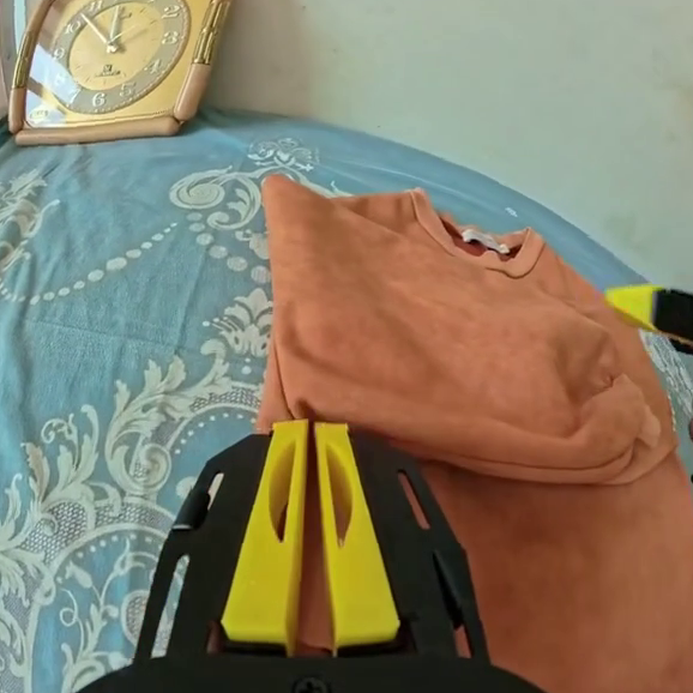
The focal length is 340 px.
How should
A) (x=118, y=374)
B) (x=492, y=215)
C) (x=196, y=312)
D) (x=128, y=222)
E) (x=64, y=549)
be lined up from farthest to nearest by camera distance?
(x=492, y=215)
(x=128, y=222)
(x=196, y=312)
(x=118, y=374)
(x=64, y=549)

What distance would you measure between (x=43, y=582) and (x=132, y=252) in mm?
301

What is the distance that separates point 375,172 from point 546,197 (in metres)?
0.480

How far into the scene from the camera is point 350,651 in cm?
4.8

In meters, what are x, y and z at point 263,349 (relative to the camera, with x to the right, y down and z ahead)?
(-0.066, 0.001, 0.266)

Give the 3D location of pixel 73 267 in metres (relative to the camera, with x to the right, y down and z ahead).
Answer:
(-0.263, -0.097, 0.270)

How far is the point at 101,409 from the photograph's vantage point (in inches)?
7.81

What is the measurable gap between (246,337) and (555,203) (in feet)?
2.735

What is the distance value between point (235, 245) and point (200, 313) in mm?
100

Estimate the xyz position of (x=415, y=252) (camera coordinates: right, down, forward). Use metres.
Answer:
(0.078, -0.109, 0.384)

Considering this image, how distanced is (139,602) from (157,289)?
0.252m

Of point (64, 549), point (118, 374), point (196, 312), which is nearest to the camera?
point (64, 549)

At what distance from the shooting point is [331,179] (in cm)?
47.5

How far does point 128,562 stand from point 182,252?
0.281 meters

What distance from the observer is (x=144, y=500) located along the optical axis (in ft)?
0.561

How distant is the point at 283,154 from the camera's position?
497mm

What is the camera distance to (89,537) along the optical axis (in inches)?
5.68

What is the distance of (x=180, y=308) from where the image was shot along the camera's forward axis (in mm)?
270

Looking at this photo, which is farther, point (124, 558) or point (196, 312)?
point (196, 312)

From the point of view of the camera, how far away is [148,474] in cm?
18.2

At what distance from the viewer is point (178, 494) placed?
0.180 metres

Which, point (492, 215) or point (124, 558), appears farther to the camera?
point (492, 215)

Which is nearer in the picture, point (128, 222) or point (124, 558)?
point (124, 558)
